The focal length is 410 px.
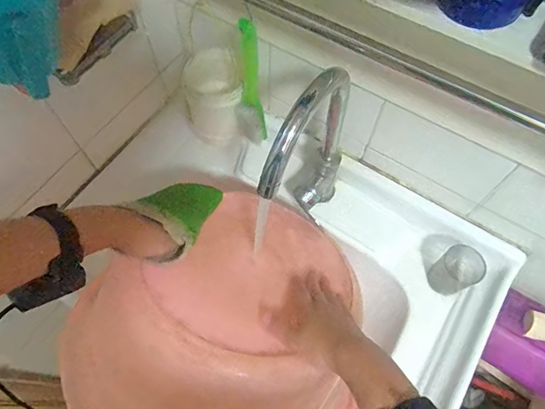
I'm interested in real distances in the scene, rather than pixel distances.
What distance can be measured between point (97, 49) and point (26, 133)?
18.9 cm

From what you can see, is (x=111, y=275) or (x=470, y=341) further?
(x=470, y=341)

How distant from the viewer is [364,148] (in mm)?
713

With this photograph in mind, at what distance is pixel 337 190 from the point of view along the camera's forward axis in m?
0.790

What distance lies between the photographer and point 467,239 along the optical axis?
2.336 ft

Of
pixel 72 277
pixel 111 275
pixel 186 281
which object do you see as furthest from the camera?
pixel 111 275

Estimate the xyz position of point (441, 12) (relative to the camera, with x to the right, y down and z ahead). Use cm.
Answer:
(14.8, -16.9, 36.2)

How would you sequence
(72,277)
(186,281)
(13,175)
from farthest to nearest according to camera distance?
(13,175) → (186,281) → (72,277)

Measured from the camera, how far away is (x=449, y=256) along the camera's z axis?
707 mm

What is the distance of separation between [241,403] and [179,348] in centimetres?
10.6

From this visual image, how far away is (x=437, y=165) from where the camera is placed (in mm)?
663

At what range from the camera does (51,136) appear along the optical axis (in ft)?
2.043

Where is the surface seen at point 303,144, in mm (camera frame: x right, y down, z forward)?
(57, -111, 758)

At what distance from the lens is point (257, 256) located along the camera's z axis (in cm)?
56.1

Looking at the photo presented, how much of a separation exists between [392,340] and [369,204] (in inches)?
9.80

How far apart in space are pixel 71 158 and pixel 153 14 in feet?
0.894

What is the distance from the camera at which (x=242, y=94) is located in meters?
0.630

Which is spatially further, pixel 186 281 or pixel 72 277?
pixel 186 281

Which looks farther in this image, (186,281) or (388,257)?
(388,257)

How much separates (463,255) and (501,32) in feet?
1.427

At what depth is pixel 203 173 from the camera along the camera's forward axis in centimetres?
79.0

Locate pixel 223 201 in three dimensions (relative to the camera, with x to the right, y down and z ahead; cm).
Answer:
(-7.5, -0.4, 63.1)

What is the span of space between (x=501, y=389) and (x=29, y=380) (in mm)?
1090
